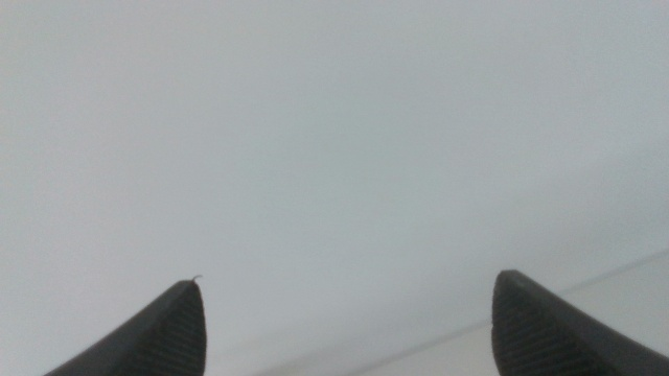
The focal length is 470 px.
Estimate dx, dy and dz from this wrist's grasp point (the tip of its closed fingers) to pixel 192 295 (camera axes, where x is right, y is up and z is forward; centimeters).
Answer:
(-3.6, 0.5, -1.3)

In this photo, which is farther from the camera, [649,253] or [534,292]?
[649,253]

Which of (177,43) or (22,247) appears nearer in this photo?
(177,43)

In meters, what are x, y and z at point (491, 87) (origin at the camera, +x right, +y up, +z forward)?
(0.158, 0.108, 0.492)

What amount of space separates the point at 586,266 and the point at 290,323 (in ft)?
1.313

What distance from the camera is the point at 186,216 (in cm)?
48.7

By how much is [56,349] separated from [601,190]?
2.159ft

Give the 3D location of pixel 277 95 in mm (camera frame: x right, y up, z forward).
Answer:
(-59, 91, 449)

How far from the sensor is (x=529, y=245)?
0.600m

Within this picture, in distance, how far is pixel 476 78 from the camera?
48.4cm

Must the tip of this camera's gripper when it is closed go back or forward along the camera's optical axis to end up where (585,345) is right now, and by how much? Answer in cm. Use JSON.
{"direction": "back", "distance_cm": 3.8}

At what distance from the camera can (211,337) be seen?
561mm

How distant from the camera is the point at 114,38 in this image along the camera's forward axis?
39.5cm

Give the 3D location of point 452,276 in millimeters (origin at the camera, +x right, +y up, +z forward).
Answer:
(141, -107, 595)

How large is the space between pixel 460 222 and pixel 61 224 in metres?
0.425

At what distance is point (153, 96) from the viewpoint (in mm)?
424

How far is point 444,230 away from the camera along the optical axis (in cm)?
56.1

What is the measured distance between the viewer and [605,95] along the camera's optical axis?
524 mm

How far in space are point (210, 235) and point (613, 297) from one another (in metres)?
0.518

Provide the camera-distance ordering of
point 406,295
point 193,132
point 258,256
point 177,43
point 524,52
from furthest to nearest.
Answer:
point 406,295 > point 258,256 > point 524,52 > point 193,132 > point 177,43

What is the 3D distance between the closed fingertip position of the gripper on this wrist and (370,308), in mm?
489

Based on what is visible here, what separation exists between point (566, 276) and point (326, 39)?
45.3cm

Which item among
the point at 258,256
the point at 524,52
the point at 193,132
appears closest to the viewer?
the point at 193,132

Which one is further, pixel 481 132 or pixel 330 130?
pixel 481 132

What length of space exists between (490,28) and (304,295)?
35.4cm

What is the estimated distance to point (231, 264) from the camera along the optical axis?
1.716ft

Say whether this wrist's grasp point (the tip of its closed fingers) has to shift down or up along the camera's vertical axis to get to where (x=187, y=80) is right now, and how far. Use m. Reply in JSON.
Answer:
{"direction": "up", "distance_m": 0.127}
